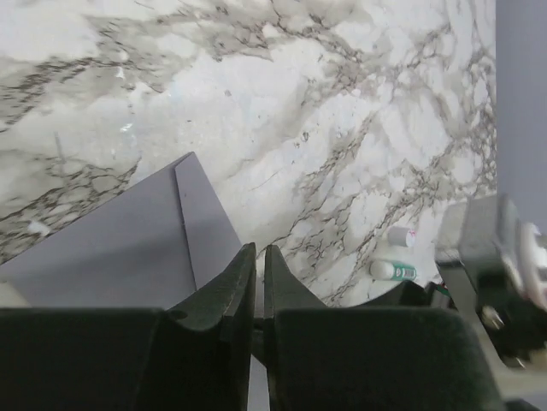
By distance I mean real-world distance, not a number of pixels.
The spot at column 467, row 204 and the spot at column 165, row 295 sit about 6.5 inches from each other.
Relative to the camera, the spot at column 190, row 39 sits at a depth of 7.8 inches.
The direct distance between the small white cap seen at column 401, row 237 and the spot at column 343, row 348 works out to 13.4 inches.
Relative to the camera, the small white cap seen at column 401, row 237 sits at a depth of 13.7 inches.
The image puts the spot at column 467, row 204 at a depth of 5.5 inches.
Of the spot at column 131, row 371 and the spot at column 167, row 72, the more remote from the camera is the spot at column 167, row 72.
